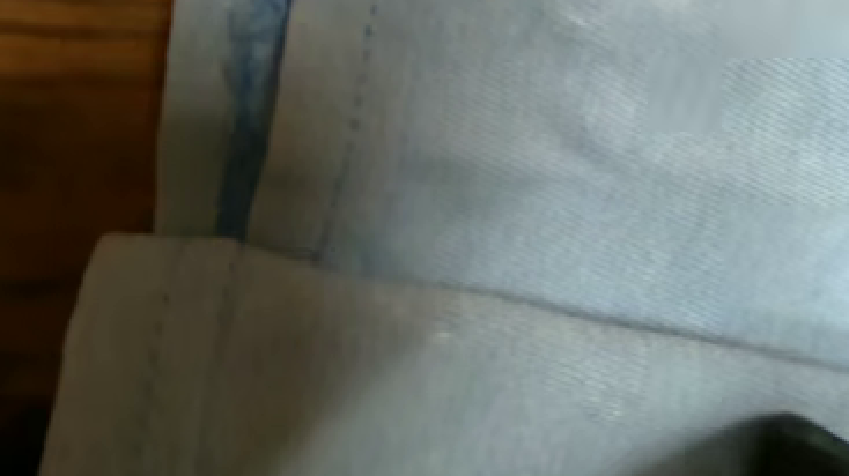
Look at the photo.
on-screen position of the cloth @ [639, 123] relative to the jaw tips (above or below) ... above
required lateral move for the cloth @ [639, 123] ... right
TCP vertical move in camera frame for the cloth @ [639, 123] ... up
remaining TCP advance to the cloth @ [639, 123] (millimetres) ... 22
